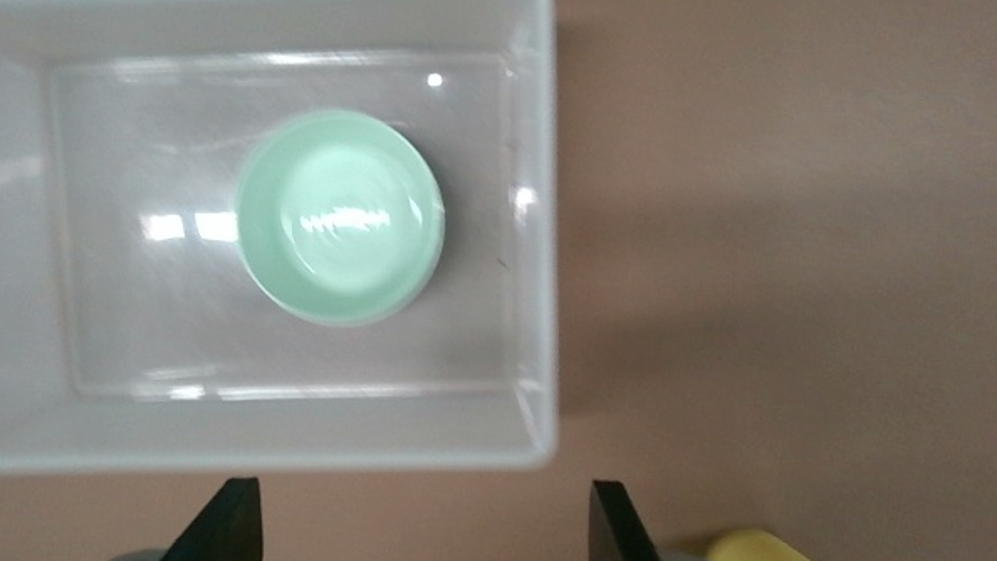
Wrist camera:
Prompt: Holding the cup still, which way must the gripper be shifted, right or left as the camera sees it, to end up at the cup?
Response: right

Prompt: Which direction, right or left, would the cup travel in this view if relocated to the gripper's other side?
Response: left

